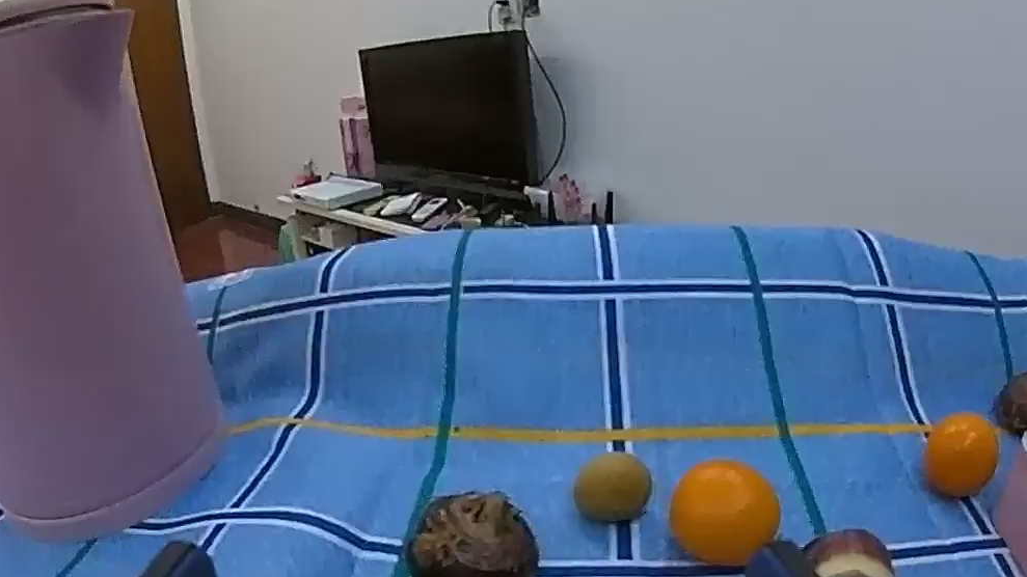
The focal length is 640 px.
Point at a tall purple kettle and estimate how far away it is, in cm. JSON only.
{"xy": [31, 239], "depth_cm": 19.8}
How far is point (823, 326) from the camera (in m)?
0.29
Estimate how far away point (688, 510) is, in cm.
20.6
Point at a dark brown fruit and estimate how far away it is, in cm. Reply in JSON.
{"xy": [470, 553], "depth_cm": 20.0}
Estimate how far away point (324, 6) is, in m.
2.34
